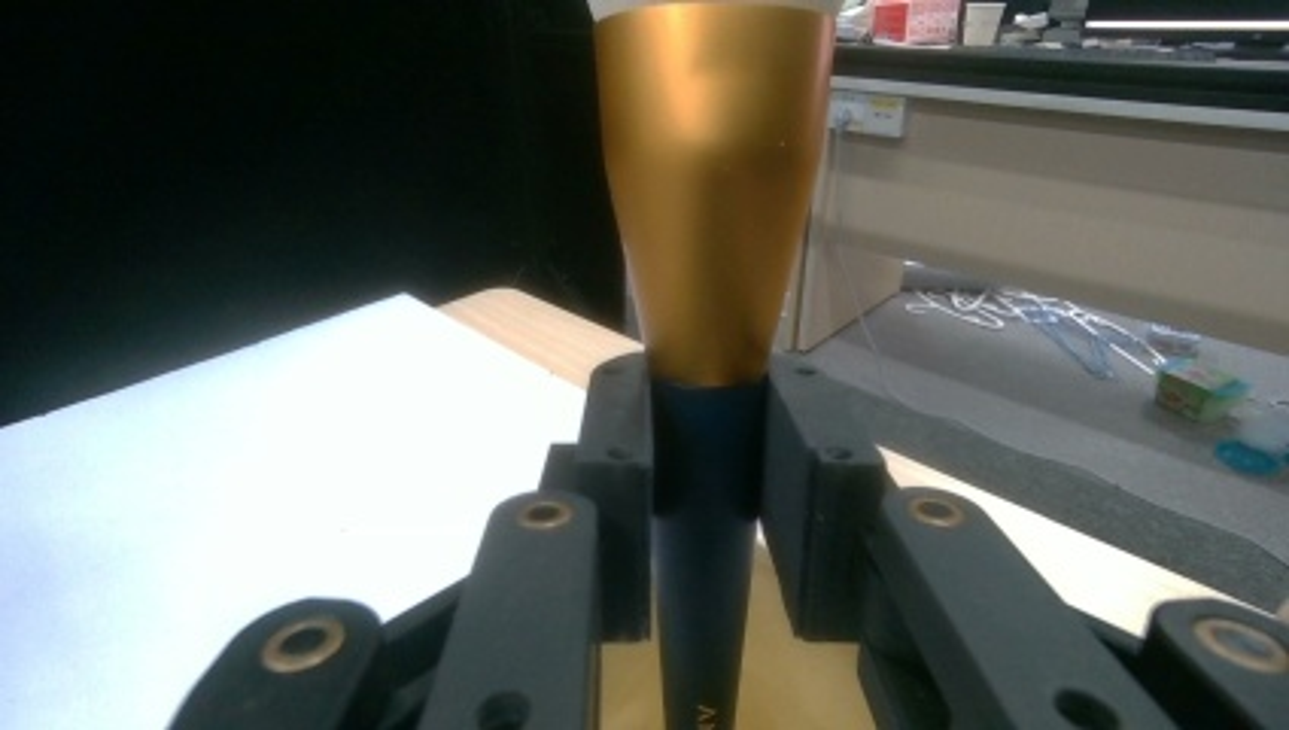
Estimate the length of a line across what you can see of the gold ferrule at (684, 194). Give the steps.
True span ≈ 2.4 cm
Endpoints: (612, 194), (810, 194)
Apparent span = 810 - 612 = 198 px
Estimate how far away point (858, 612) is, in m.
0.076
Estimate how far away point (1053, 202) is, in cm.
127.7
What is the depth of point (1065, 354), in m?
1.831
